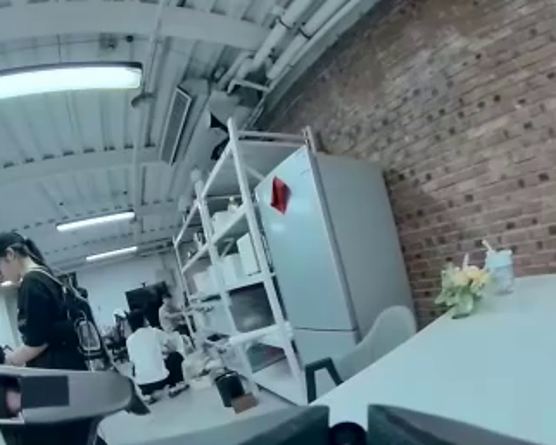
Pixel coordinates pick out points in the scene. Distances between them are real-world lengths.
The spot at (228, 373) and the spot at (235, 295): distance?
Around 0.72m, point to point.

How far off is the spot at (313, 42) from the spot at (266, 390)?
It's about 2.82m.

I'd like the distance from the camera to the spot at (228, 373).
The depth is 2.17m.

